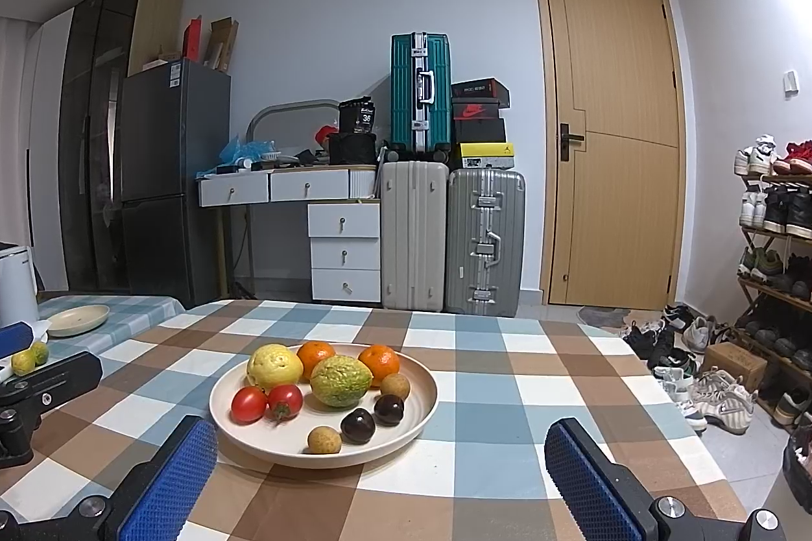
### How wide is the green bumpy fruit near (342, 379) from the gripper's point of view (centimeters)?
4.6 cm

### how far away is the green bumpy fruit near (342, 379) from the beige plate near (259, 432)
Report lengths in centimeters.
8.3 cm

